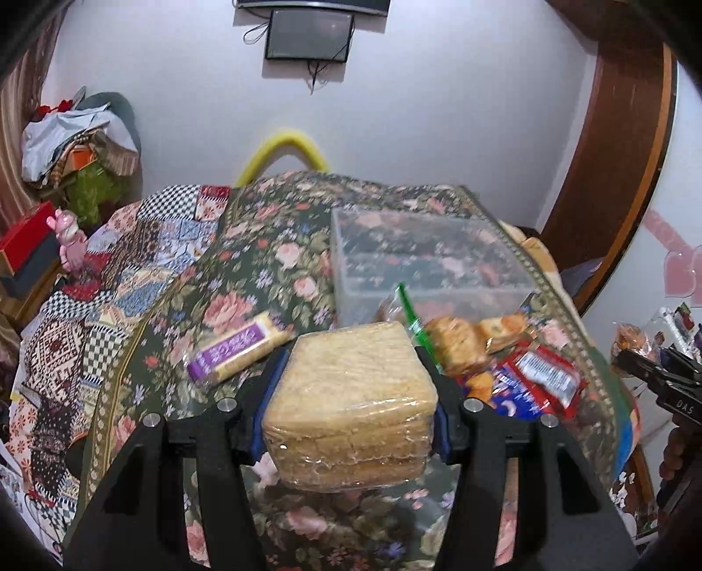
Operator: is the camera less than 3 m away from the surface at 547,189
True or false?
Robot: true
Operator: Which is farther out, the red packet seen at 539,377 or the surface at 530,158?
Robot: the surface at 530,158
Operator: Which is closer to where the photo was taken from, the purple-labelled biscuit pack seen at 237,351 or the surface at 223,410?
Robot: the surface at 223,410
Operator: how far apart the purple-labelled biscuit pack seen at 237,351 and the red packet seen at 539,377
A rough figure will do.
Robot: approximately 0.32 m
